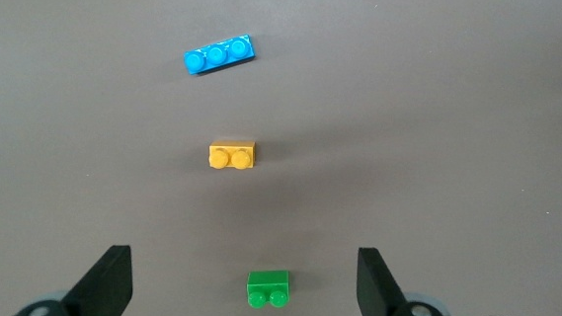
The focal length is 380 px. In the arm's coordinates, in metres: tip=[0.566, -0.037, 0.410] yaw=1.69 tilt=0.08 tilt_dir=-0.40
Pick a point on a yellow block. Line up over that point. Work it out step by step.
Yellow block: at (224, 153)
Where the gripper would land: (275, 107)
Gap right in the image ≈ -0.071 m
Gap up in the image ≈ -0.058 m
Image right, in the arm's axes = (cos(yaw), sin(yaw)) = (cos(1.69), sin(1.69)) = (-0.119, 0.993)
Image up, in the arm's axes = (-sin(yaw), cos(yaw)) = (-0.993, -0.119)
Move = gap right × image right + gap up × image up = -0.071 × (-0.119, 0.993) + (-0.058) × (-0.993, -0.119) = (0.066, -0.064) m
Target = tip + move = (0.566, -0.037) + (0.066, -0.064) = (0.632, -0.101) m
Length of the move = √(0.066² + (-0.064)²) = 0.092 m
Lined up before moving (within 0.02 m)? 0.092 ≥ 0.02, so no
